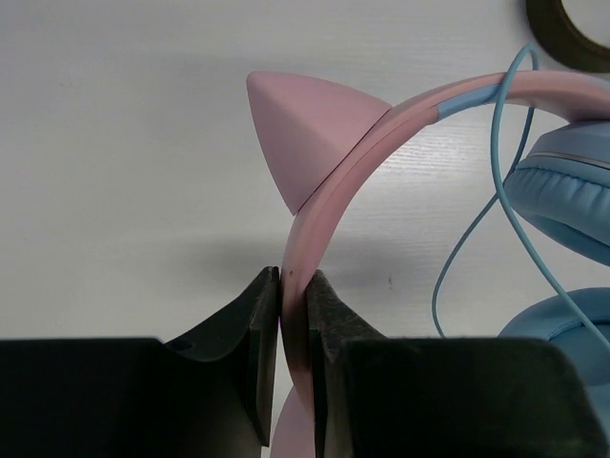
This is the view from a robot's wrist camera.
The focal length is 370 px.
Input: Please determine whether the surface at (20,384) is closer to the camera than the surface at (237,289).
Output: Yep.
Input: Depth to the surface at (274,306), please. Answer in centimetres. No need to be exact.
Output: About 12 cm.
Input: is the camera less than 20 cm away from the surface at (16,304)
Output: Nope.
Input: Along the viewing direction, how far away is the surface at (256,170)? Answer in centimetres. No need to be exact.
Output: About 31 cm.
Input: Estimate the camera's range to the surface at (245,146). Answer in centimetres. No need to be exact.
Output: I'd estimate 31 cm.
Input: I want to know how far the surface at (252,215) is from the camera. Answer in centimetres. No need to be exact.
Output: Looks like 31 cm.
